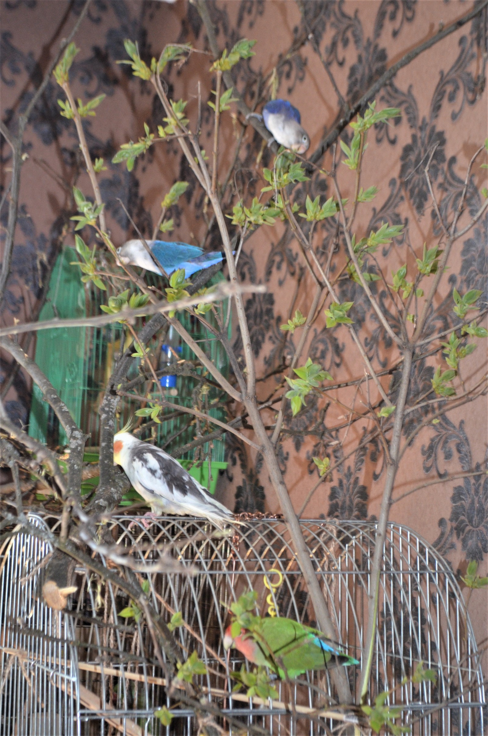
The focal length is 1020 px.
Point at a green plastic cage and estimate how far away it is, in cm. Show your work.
Location: (97, 360)
Endpoints: (42, 316), (223, 447)
Size in pixels = √((223 − 42)² + (447 − 316)²) = 223 px
Physical size ≈ 40.7 cm
Distance from the camera = focal length × physical size / size in pixels = 1020 × 40.7 / 223 = 186.2 cm
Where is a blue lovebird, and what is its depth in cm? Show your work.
Location: (168, 256)
Endpoints: (117, 252), (222, 260)
Size in pixels = √((222 − 117)² + (260 − 252)²) = 105 px
Physical size ≈ 15.2 cm
Distance from the camera = focal length × physical size / size in pixels = 1020 × 15.2 / 105 = 147.7 cm
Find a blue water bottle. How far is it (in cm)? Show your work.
Location: (170, 360)
Endpoints: (169, 394), (171, 325)
Size in pixels = √((171 − 169)² + (394 − 325)²) = 69 px
Physical size ≈ 12.4 cm
Distance from the camera = focal length × physical size / size in pixels = 1020 × 12.4 / 69 = 183.3 cm
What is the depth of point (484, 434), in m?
1.343
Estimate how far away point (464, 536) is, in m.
1.347
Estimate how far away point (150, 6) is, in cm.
224.9
